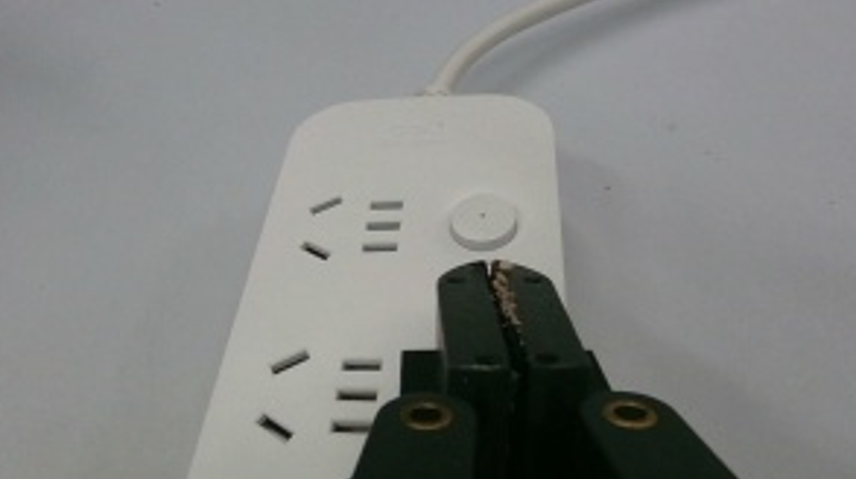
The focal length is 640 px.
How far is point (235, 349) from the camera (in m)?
0.121
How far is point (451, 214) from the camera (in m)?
0.134
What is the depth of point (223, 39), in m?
0.250
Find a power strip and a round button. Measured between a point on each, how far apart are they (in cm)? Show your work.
Power strip: at (416, 185), depth: about 14.2 cm
Round button: at (483, 214), depth: about 13.2 cm
Gap in the image plane: about 1.6 cm
Depth gap = 14.2 - 13.2 = 1.0 cm
Straight-line distance = sqrt(gap in the image plane^2 + depth gap^2) = sqrt(1.6^2 + 1.0^2) = 1.9 cm
